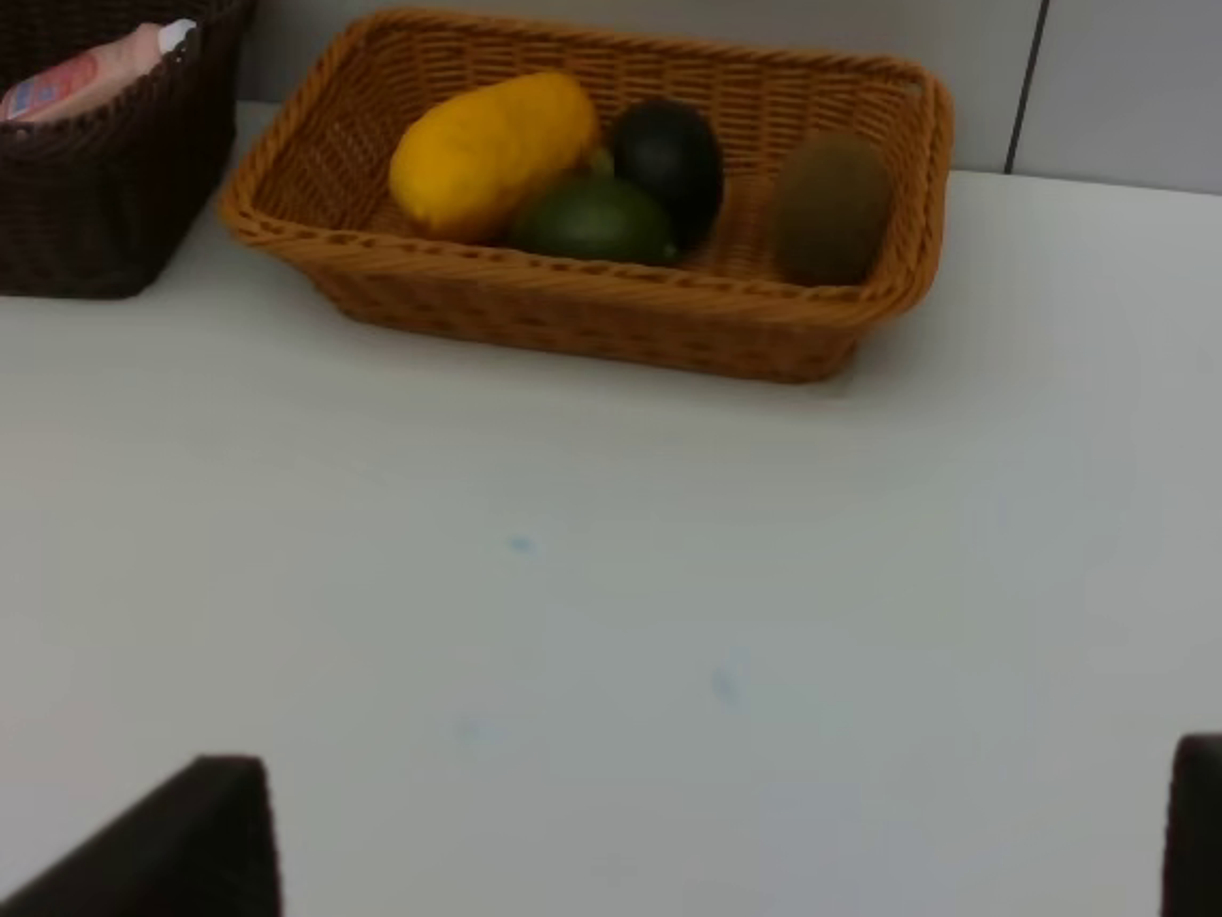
### How long is the orange-tan basket, as best you can tell?
Approximately 29.9cm.

### camera to the orange-tan basket distance pls
Approximately 52.9cm.

